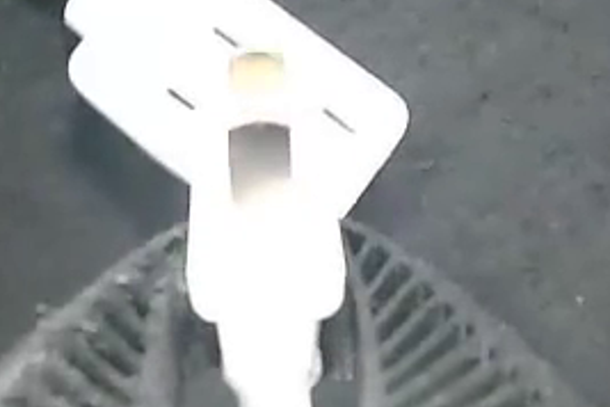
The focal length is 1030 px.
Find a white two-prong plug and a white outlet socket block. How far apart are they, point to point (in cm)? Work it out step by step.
White two-prong plug: pixel (231, 106), depth ≈ 10.6 cm
White outlet socket block: pixel (161, 28), depth ≈ 16.5 cm
Offset in the image plane ≈ 2.2 cm
Depth offset = 16.5 − 10.6 = 5.9 cm
Total distance = √(offset in the image plane² + depth offset²) = √(2.2² + 5.9²) = 6.3 cm
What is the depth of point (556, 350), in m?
0.183
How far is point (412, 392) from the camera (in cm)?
9.8
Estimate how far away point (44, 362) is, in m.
0.100
